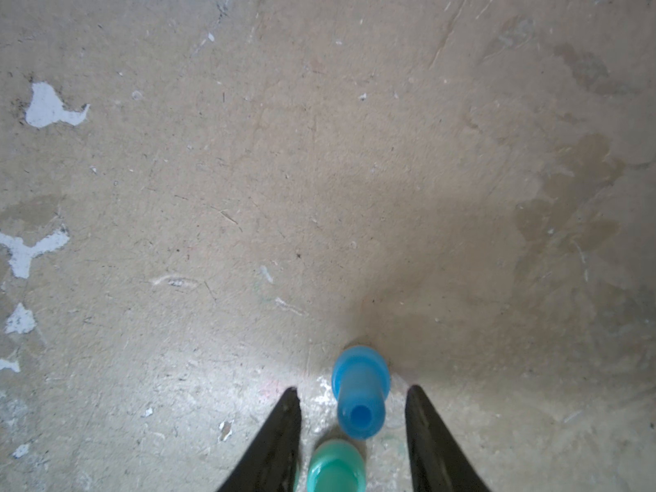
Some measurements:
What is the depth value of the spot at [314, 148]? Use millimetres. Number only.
134

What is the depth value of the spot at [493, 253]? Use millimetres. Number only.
126

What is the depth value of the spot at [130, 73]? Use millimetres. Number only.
143

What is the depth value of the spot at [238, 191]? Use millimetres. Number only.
138

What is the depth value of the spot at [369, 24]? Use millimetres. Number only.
132

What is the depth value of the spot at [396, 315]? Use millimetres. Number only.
130

